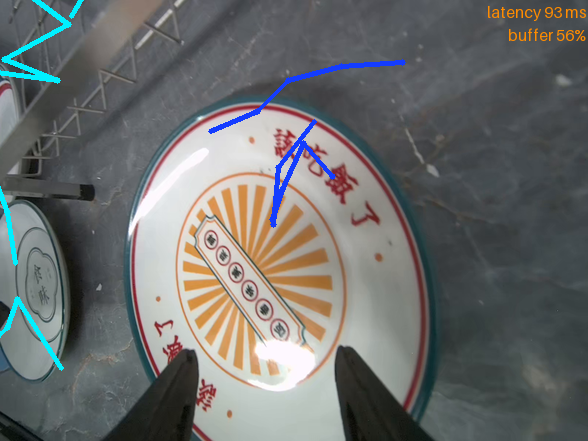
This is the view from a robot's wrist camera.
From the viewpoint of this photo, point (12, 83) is 25.8cm away.
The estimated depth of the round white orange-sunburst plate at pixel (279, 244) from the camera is 14.2cm.
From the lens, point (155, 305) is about 17.4cm away.
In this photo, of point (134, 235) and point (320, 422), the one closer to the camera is point (320, 422).
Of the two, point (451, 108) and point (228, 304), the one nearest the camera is point (451, 108).
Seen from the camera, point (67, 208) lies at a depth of 25.5cm.
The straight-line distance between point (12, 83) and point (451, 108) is 44.8cm.
